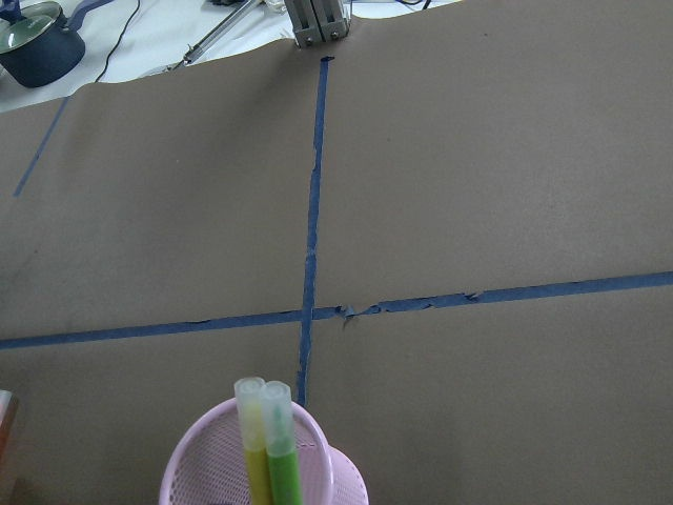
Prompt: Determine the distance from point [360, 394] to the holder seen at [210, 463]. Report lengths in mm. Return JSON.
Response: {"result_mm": 116}

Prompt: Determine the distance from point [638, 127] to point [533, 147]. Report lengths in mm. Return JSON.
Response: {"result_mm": 85}

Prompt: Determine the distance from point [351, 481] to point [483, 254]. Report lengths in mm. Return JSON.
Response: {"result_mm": 195}

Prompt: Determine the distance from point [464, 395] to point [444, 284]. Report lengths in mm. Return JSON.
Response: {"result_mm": 87}

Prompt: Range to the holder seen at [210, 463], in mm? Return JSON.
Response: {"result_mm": 272}

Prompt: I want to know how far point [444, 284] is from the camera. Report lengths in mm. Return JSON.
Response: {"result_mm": 377}

